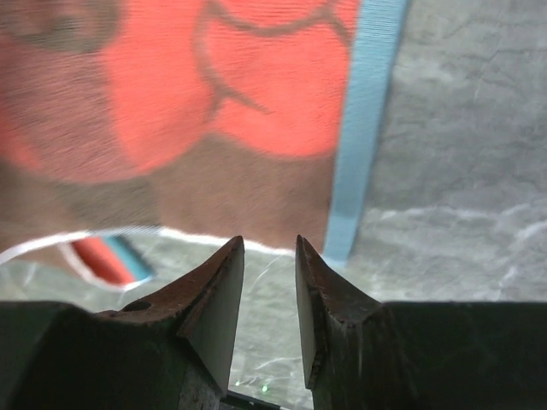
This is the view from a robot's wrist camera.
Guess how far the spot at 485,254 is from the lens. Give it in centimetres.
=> 17.0 centimetres
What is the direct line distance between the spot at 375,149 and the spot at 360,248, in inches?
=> 2.5 inches
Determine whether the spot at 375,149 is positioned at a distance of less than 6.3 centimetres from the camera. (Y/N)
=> N
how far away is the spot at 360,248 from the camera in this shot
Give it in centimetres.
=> 18.6 centimetres
